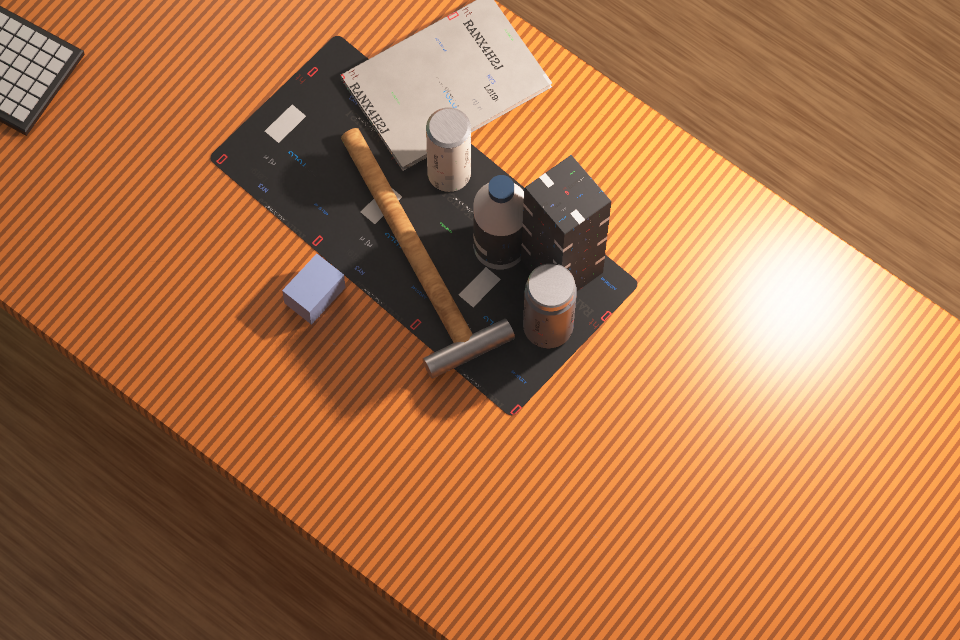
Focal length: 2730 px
(1) Can you tell how far the bottle at (498, 223) is from the camera? Measure in m.
Solution: about 3.2 meters
(2) please estimate depth for the can at (448, 149)
Measure in m.
Solution: about 3.2 meters
(3) How far from the camera would you say the surface at (580, 550) is? Measure in m.
Solution: about 3.2 meters
(4) what is distance of the block at (314, 289) to the camera
Measure in m.
Solution: about 3.2 meters
